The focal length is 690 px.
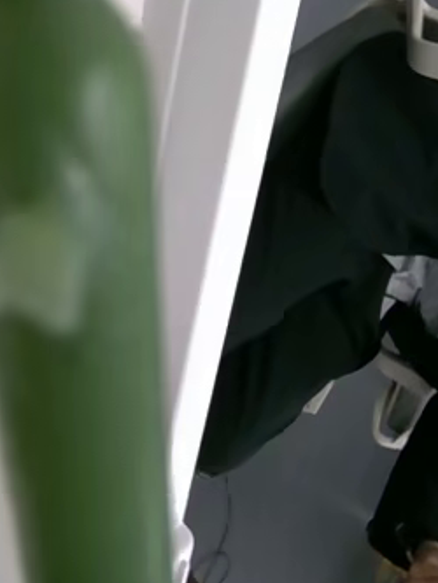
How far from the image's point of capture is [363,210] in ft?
2.939

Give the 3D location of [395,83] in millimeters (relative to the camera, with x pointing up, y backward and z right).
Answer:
(266, -900, 222)

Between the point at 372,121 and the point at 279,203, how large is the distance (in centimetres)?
15.6

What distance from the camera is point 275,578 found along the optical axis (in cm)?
309.0

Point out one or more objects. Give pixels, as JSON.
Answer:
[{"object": "thick green stem", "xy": [56, 321]}]

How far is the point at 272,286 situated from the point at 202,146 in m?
0.746

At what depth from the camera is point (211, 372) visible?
0.187 metres

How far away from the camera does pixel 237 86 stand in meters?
0.151

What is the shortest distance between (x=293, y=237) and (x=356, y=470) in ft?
8.671

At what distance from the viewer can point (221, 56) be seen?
151 millimetres

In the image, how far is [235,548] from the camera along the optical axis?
2583mm

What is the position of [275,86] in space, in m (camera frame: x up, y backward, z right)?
(0.047, -0.158, 0.013)

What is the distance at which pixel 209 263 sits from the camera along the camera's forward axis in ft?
0.547

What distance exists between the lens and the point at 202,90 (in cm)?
15.5
